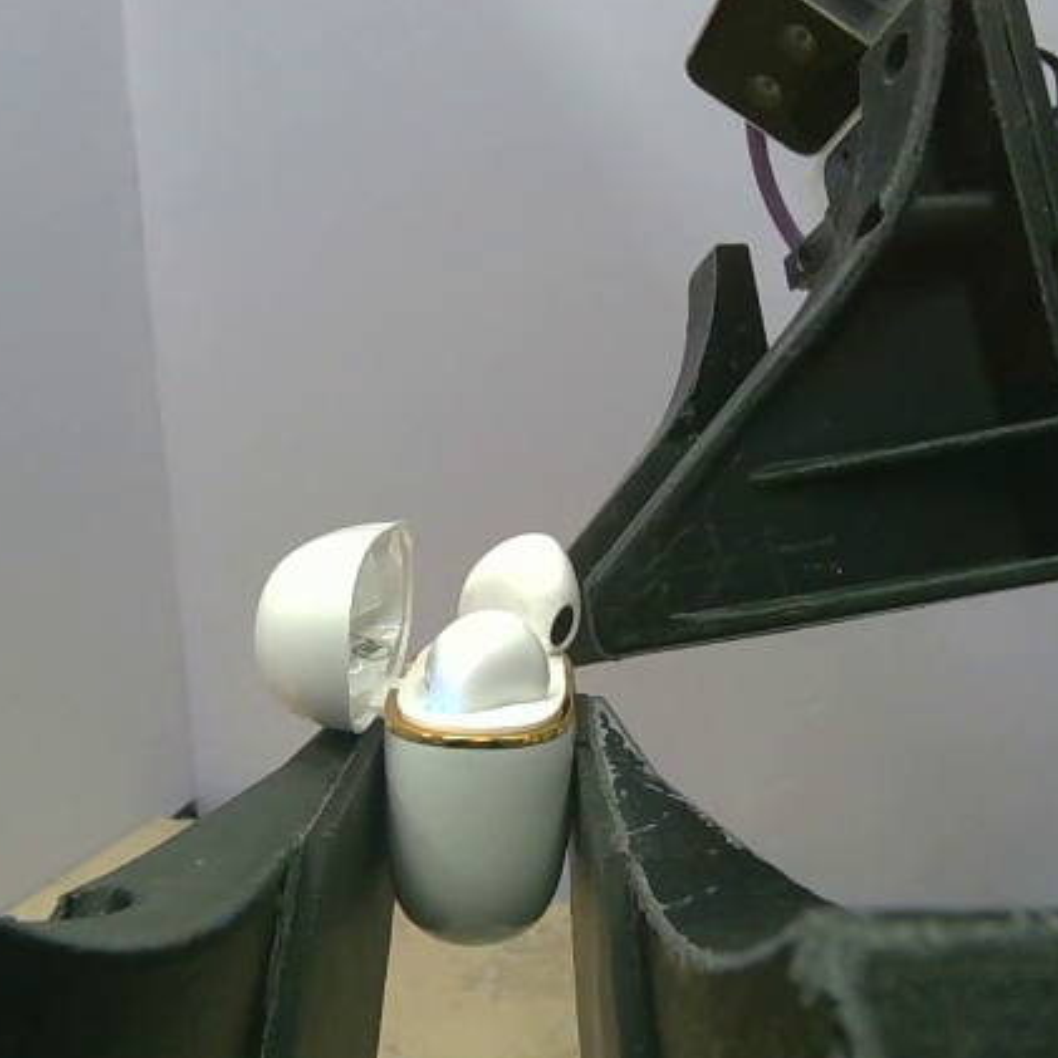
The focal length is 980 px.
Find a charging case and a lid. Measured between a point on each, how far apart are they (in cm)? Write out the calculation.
Charging case: pixel (481, 780), depth ≈ 10.7 cm
Lid: pixel (335, 604), depth ≈ 10.9 cm
Difference in the image plane ≈ 2.5 cm
Depth difference = 10.9 − 10.7 = 0.2 cm
Straight-line distance = √(difference in the image plane² + depth difference²) = √(2.5² + 0.2²) = 2.5 cm
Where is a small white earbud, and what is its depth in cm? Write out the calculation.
Position in the image: (526, 576)
Edge pixels: (478, 564), (578, 606)
Size in pixels = √((578 − 478)² + (606 − 564)²) = 108 px
True size ≈ 1.6 cm
Depth = focal length × true size / size in pixels = 980 × 1.6 / 108 = 14.5 cm
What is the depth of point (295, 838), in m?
0.088
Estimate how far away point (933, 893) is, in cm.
70.4
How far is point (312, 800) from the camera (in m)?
0.098
